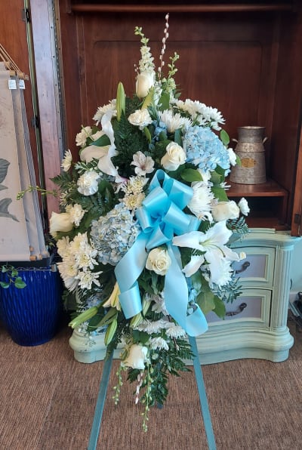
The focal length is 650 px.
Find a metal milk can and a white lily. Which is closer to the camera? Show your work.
Metal milk can: at (250, 156), depth ≈ 266.1 cm
White lily: at (210, 250), depth ≈ 172.8 cm
Comparison: 172.8 < 266.1
Answer: white lily
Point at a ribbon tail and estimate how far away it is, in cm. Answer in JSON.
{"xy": [181, 299], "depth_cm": 170.3}
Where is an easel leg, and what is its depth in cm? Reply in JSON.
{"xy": [202, 395], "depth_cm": 194.0}
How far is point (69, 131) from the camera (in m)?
2.564
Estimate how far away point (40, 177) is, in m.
2.601
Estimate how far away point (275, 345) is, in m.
2.675
